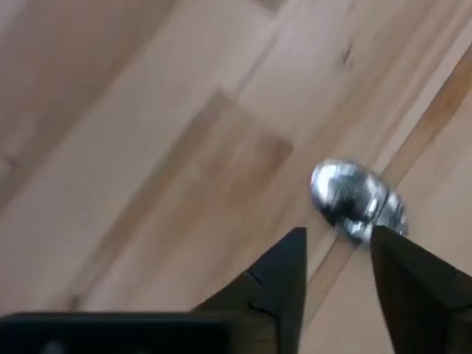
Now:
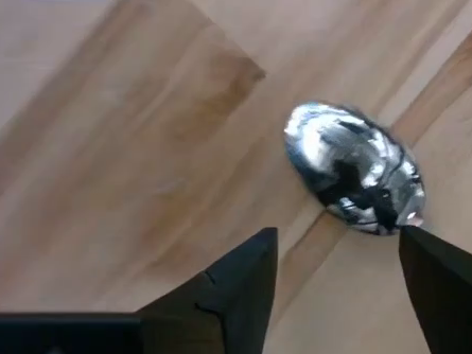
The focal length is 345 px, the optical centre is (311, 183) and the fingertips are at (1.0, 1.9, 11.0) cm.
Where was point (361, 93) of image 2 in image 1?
[359, 153]
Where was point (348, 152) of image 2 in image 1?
[355, 195]
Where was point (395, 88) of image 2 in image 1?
[382, 147]
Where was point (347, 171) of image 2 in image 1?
[352, 207]
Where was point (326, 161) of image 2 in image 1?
[340, 202]
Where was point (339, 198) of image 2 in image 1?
[348, 226]
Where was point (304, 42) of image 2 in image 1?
[318, 123]
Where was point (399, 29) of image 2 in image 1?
[381, 107]
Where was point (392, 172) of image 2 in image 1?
[383, 206]
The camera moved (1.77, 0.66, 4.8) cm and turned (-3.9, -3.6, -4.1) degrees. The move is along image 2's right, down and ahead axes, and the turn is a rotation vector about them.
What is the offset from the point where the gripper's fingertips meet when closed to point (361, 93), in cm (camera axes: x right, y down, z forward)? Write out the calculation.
Match in image 1: (359, 153)
Lens distortion: small
With the camera's turn undone = (359, 153) rotated by (3.9, 3.6, 4.1) degrees = (385, 133)
Disparity in y = 133 - 93 = 40 px
Pixels from centre = 133 - 183 = -50 px
Depth = (focal length × move down - pixels from centre × move ahead) / disparity = (345 × 0.66 - (-50) × 4.8) / 40 = (227.7 - (-240)) / 40 = 467.7 / 40 = 11.7 cm
Right of the camera = (x - centre x) × depth / focal length = (361 - 311) × 11.7 / 345 = 1.7 cm
Down from the camera = (y - centre y) × depth / focal length = (93 - 183) × 11.7 / 345 = -3.1 cm
Offset = (right, down, depth) - fingertips = (1.7, -3.1, 11.7) - (1.0, 1.9, 11.0) = (0.7, -5.0, 0.7) cm
Between the fingers? no
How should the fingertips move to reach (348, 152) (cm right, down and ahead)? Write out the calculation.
Match in image 1: (355, 195)
Lens distortion: small
With the camera's turn undone = (355, 195) rotated by (3.9, 3.6, 4.1) degrees = (377, 175)
Disparity in x = 377 - 348 = 29 px
Pixels from centre = 377 - 311 = 66 px
Depth = (focal length × move right - pixels from centre × move ahead) / disparity = (345 × 1.77 - 66 × 4.8) / 29 = (610.65 - 316.8) / 29 = 293.85 / 29 = 10.1 cm
Right of the camera = (x - centre x) × depth / focal length = (348 - 311) × 10.1 / 345 = 1.1 cm
Down from the camera = (y - centre y) × depth / focal length = (152 - 183) × 10.1 / 345 = -0.9 cm
Offset = (right, down, depth) - fingertips = (1.1, -0.9, 10.1) - (1.0, 1.9, 11.0) = (0.1, -2.8, -0.9) cm
Between the fingers? no
